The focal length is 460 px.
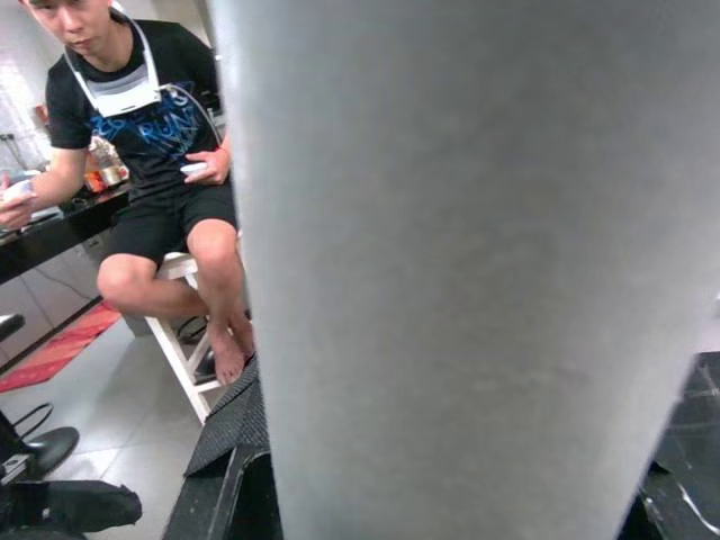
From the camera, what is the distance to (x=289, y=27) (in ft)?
0.149

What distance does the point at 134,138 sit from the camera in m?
1.115

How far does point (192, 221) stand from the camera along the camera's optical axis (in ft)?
3.662

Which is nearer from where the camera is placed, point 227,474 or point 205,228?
point 227,474

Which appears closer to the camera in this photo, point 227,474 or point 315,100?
point 315,100

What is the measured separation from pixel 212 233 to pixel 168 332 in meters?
0.323

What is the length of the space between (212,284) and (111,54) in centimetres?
55.5

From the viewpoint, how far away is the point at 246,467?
0.064 meters

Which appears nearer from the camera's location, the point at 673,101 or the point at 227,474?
the point at 673,101

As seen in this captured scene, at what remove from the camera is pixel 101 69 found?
3.388 ft

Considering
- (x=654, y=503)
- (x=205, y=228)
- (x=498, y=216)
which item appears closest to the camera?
(x=498, y=216)

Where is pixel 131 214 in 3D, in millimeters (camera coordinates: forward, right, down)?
(1160, -587, -131)

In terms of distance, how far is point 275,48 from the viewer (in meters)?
0.045

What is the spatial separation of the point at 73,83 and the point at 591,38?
4.250 ft

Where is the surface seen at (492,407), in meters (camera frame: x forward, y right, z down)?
(0.051, 0.015, 0.016)

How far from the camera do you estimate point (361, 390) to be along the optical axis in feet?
0.176

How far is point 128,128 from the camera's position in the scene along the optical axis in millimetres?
1101

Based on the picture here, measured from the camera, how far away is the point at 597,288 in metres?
0.040

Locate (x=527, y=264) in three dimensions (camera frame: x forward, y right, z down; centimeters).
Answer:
(3.8, 1.4, 0.0)

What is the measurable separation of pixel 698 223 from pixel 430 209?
0.077 ft

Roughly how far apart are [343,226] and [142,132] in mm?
1236

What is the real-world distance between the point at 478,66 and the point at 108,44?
3.932 feet

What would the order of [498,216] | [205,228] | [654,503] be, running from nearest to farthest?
[498,216], [654,503], [205,228]
